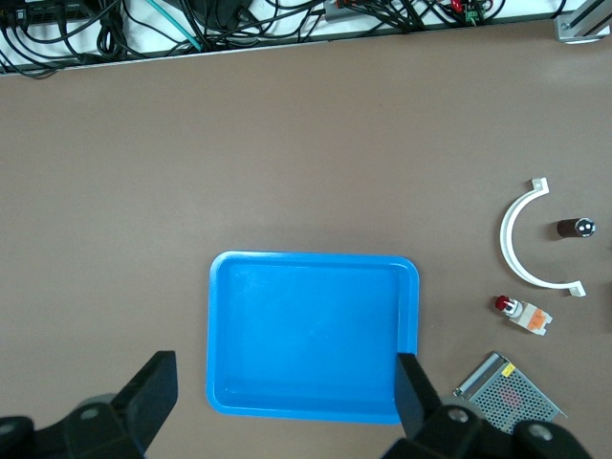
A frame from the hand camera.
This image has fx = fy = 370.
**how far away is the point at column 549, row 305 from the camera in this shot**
601 mm

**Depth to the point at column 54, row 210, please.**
642 mm

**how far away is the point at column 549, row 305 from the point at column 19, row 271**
901 mm

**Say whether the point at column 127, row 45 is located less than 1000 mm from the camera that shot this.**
yep

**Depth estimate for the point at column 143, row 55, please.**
648 mm

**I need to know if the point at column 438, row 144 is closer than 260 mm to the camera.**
nope

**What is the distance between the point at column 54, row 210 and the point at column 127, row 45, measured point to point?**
319 mm

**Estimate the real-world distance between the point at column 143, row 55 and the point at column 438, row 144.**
534 mm

